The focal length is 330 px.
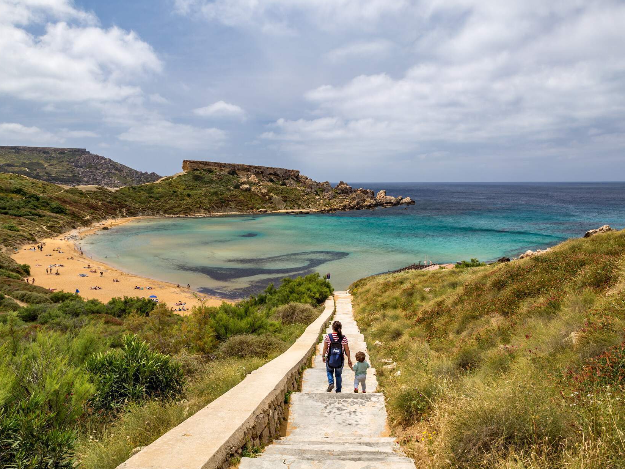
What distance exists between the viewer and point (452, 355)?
732 centimetres

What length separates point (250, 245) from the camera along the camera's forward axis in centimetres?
5366

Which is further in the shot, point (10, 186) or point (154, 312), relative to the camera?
point (10, 186)

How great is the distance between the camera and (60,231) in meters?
59.0

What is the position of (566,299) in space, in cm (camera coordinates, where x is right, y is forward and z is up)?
(560, 706, -145)

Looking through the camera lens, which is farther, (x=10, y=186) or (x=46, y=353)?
(x=10, y=186)

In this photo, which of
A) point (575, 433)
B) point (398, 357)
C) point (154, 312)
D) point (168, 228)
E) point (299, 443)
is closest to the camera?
point (575, 433)

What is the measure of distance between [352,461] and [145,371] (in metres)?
4.00

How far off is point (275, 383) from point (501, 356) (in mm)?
4138

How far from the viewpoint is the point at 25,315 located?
14.9 m

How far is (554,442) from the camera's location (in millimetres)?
2919

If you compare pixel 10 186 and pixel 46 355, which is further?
pixel 10 186

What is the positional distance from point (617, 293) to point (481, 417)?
16.1 ft

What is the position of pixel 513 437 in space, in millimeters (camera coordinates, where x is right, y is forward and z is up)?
(1908, 3050, -1928)

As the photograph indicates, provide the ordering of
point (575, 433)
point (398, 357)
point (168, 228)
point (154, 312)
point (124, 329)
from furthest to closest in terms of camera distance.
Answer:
1. point (168, 228)
2. point (124, 329)
3. point (154, 312)
4. point (398, 357)
5. point (575, 433)

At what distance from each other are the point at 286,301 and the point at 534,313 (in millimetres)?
13267

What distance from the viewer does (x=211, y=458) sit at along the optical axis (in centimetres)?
320

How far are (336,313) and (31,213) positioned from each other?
2607 inches

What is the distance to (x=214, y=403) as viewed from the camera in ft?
15.5

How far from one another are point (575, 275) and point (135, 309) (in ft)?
65.2

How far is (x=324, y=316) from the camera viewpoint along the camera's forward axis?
48.9 ft

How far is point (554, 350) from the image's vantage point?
5.22 meters

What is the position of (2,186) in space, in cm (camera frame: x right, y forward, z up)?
(-6456, 7060, 998)
